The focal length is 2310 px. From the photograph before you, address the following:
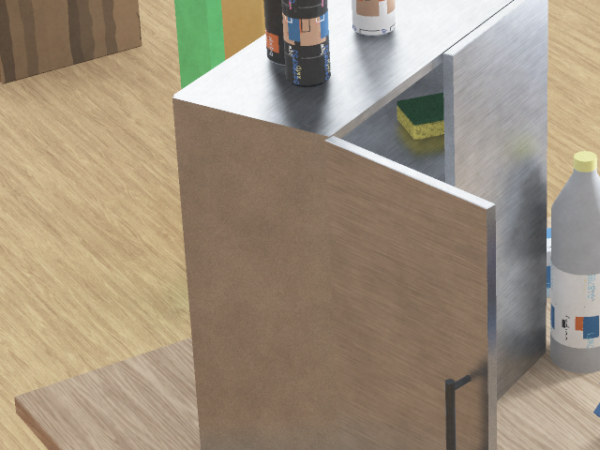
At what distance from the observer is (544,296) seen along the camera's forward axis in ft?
10.34

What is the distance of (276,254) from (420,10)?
15.33 inches

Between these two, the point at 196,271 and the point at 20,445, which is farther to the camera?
the point at 20,445

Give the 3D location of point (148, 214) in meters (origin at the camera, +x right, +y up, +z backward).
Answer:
(-0.352, 0.025, -5.369)

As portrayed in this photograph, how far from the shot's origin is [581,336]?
10.258ft

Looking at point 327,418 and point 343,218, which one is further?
point 327,418

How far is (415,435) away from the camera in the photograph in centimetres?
265.8

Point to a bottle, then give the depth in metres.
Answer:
(577, 270), 3.079 metres

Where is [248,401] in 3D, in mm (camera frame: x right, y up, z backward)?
(-63, -218, -2843)

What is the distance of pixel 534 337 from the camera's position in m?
3.16

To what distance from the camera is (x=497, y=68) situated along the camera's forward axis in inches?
112.90

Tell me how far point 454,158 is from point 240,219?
291mm

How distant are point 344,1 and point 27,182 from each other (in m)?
2.72

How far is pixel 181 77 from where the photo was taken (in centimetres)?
484.3

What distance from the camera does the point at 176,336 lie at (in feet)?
16.04

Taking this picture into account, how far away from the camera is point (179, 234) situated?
5.28 metres

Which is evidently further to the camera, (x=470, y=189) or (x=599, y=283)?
(x=599, y=283)

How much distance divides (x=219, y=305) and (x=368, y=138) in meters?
0.33
